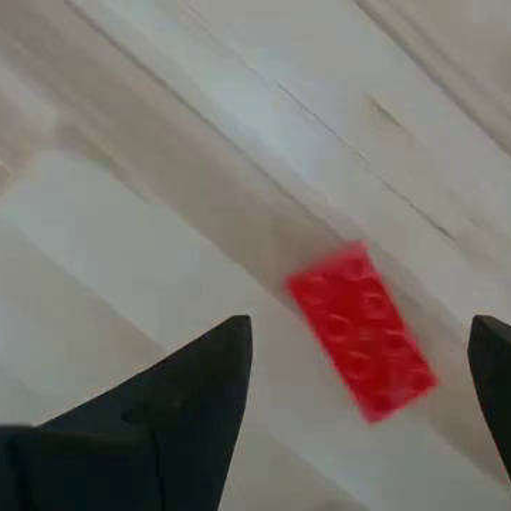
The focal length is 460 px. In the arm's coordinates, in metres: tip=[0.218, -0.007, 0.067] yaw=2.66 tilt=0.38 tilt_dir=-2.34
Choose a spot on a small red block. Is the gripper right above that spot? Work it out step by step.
Small red block: at (361, 351)
Going straight down, the gripper lands at: (331, 311)
Gap right in the image ≈ 0.011 m
Gap up in the image ≈ -0.015 m
Image right, in the arm's axes = (cos(yaw), sin(yaw)) = (cos(2.66), sin(2.66)) = (-0.886, 0.463)
Image up, in the arm's axes = (-sin(yaw), cos(yaw)) = (-0.463, -0.886)
Move = gap right × image right + gap up × image up = 0.011 × (-0.886, 0.463) + (-0.015) × (-0.463, -0.886) = (-0.003, 0.018) m
Goal = tip + move = (0.218, -0.007) + (-0.003, 0.018) = (0.215, 0.011) m
Length of the move = √((-0.003)² + 0.018²) = 0.018 m
Lined up (within 0.02 m)? 0.018 < 0.02, so yes
